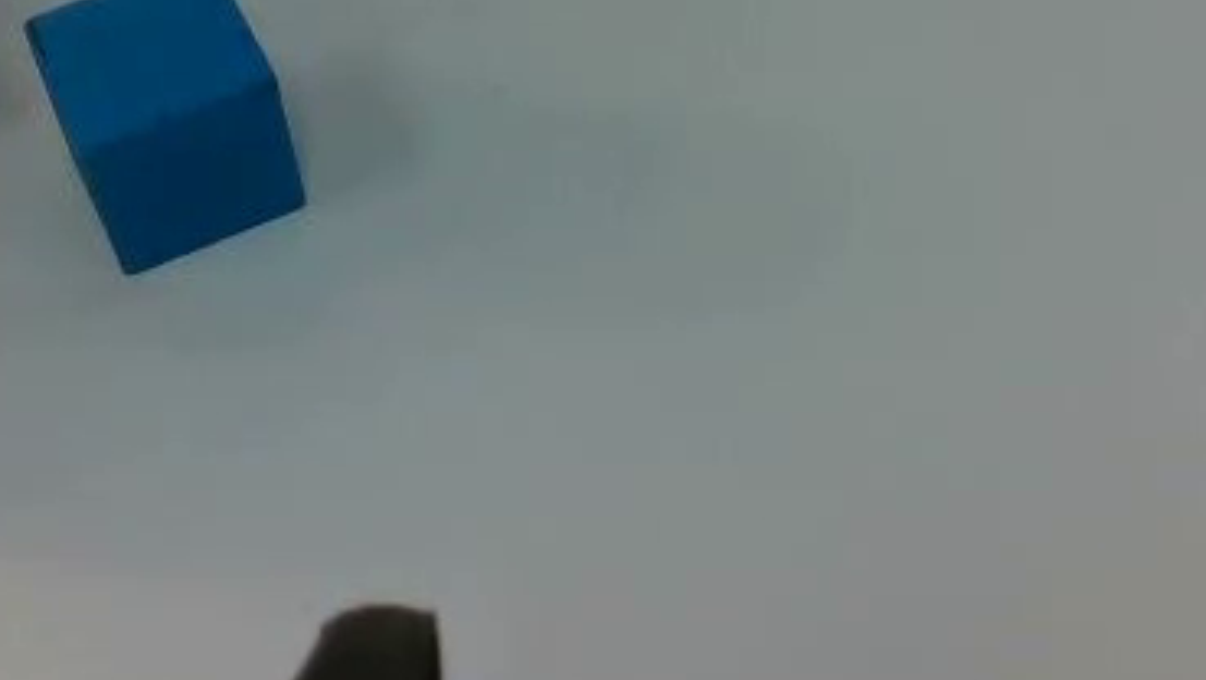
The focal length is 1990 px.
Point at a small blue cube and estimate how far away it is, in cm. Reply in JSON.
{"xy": [155, 70], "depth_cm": 47.3}
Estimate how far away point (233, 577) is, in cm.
43.9
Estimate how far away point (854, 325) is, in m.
0.474
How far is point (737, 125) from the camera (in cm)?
51.8
